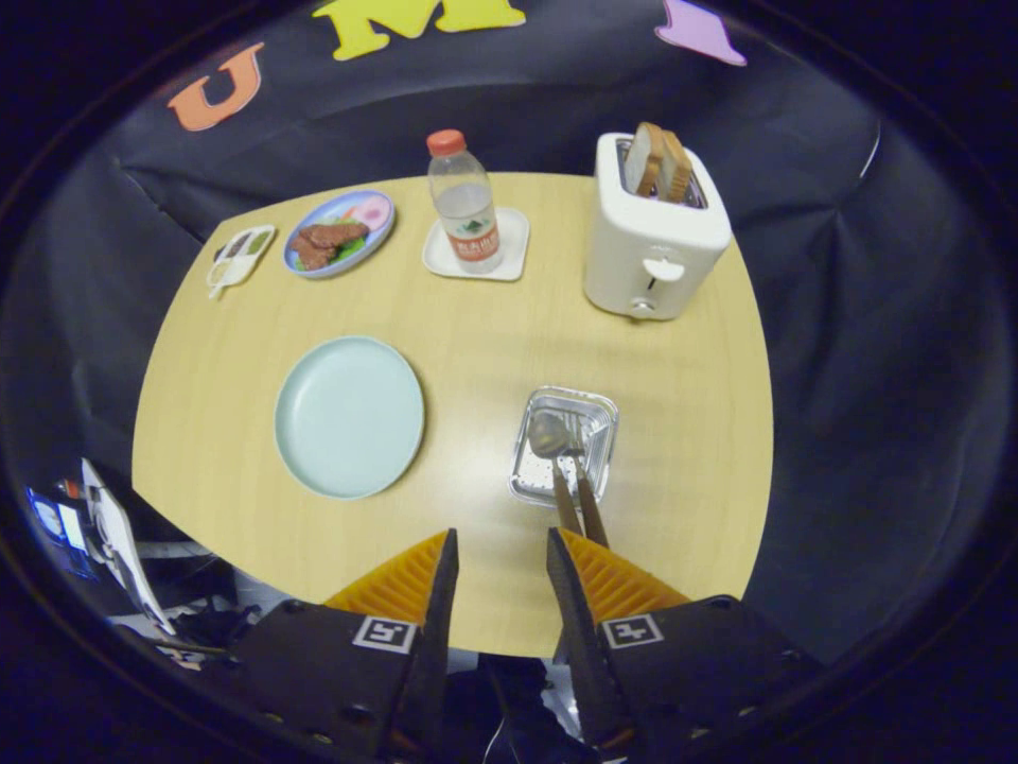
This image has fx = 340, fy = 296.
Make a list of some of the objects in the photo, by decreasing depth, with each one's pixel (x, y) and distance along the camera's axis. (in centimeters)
1. blue oval plate: [375, 209]; 45.3 cm
2. brown meat: [328, 237]; 42.7 cm
3. white square plate: [438, 256]; 42.5 cm
4. brown meat: [312, 258]; 42.3 cm
5. light blue plate: [349, 414]; 37.2 cm
6. plastic water bottle: [460, 189]; 26.0 cm
7. white toaster: [647, 257]; 25.8 cm
8. bread slice: [644, 158]; 23.1 cm
9. bread slice: [676, 171]; 21.9 cm

